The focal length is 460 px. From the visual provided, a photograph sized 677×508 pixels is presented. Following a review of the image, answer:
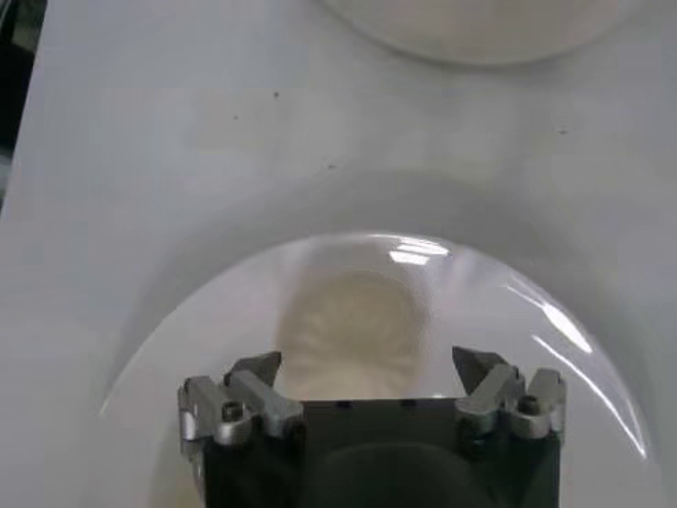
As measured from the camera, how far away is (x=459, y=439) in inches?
5.50

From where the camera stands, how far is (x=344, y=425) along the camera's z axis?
0.485 feet

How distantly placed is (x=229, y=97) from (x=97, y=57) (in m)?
0.09

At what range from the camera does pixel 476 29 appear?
0.30 m

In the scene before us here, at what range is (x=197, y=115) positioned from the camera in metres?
0.30

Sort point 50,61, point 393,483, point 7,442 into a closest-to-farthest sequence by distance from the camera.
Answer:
point 393,483 → point 7,442 → point 50,61

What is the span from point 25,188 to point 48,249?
0.04 metres

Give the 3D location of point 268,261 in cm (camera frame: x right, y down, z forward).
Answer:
(-3.9, 0.4, 25.6)

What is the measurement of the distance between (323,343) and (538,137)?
0.19 meters

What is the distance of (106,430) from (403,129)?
9.76 inches

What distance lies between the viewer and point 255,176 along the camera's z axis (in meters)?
0.29

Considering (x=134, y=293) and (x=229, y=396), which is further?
(x=134, y=293)

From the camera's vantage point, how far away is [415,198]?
289mm

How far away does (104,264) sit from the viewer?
0.939 ft

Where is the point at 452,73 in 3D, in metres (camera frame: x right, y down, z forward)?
(0.076, -0.119, 0.301)

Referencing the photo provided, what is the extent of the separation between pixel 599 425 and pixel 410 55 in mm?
255

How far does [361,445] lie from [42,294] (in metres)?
0.24

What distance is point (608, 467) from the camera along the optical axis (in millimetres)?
245

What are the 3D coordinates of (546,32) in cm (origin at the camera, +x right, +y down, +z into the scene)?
(13.8, -14.7, 29.7)

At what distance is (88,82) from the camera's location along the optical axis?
0.30 meters

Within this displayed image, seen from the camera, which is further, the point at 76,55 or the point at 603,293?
the point at 76,55

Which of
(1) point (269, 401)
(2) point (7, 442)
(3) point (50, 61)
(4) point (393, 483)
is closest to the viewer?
(4) point (393, 483)

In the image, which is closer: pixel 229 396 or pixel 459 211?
pixel 229 396
